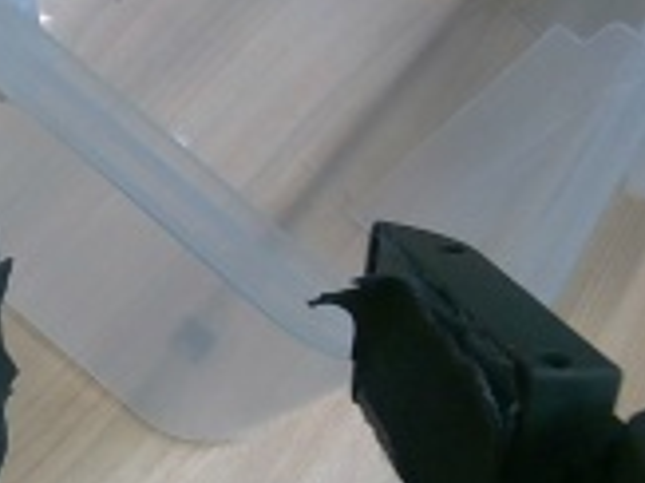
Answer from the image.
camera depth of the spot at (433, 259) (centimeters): 10.7
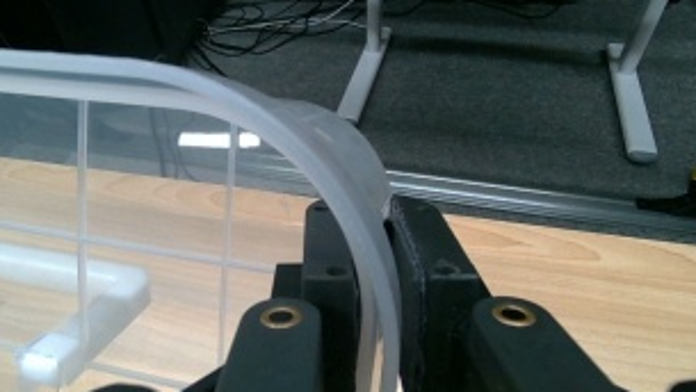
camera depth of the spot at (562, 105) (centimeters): 146.4
